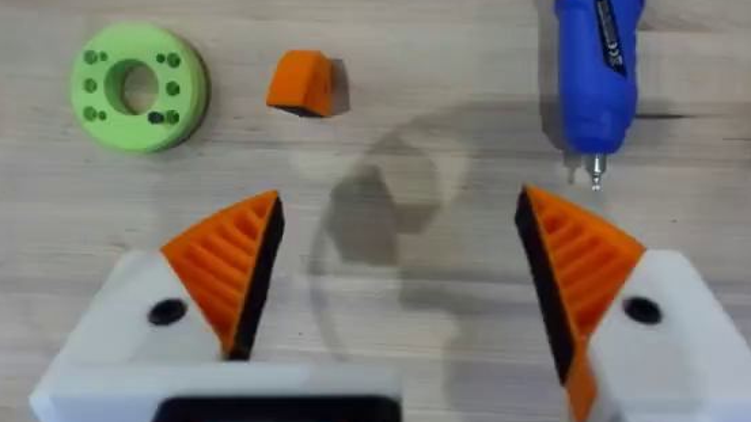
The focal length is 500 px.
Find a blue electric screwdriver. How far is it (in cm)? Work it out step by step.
Pixel: (600, 0)
Opposite edges: (560, 65), (634, 65)
Span in pixels = 634 − 560 = 74 px
Real span ≈ 4.4 cm
Distance = focal length × real span / span in pixels = 500 × 4.4 / 74 = 29.7 cm
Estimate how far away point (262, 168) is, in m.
0.356
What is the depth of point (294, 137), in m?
0.354
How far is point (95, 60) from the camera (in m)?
0.341
